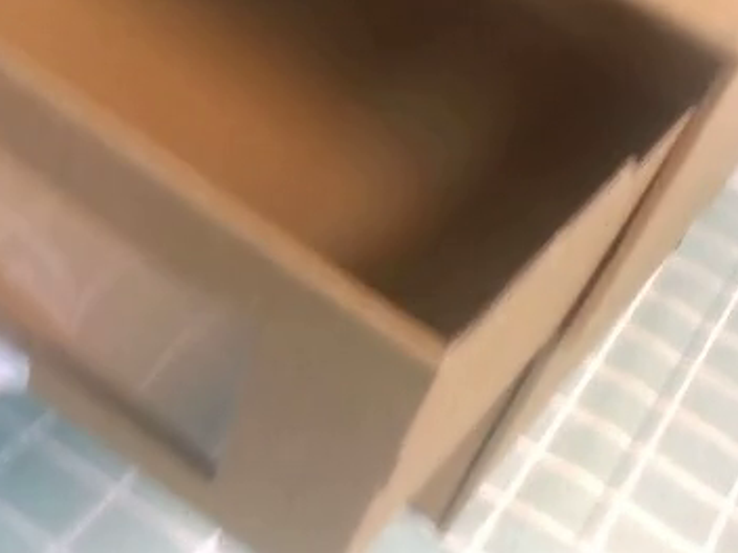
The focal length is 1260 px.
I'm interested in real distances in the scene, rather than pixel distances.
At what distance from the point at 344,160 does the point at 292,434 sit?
0.739ft

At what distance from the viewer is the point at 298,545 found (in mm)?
354

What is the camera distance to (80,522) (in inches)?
21.13

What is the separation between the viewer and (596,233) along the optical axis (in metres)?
0.373

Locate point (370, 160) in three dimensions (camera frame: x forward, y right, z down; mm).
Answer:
(533, 0, -49)

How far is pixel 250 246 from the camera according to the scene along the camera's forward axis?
289mm

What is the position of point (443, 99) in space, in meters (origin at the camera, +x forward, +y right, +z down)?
(0.550, 0.032, -0.076)

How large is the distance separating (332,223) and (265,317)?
213mm

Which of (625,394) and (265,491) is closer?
(265,491)

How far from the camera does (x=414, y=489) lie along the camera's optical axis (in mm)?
380

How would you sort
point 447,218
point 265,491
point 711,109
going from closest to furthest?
point 265,491 < point 711,109 < point 447,218

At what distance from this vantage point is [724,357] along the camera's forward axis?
0.720 metres

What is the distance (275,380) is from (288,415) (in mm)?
11

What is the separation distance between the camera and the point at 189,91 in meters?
0.538

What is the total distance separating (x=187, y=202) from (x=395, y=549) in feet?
1.037

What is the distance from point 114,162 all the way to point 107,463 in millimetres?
292

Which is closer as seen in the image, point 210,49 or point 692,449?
point 210,49

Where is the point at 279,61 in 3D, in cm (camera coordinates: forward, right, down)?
(55.5, -3.9, -9.3)

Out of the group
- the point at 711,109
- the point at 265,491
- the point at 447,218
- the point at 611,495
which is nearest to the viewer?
the point at 265,491

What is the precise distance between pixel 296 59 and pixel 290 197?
0.074 m

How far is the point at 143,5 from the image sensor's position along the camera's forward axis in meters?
0.559

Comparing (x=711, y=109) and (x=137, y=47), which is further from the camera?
(x=137, y=47)

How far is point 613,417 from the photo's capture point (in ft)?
2.178
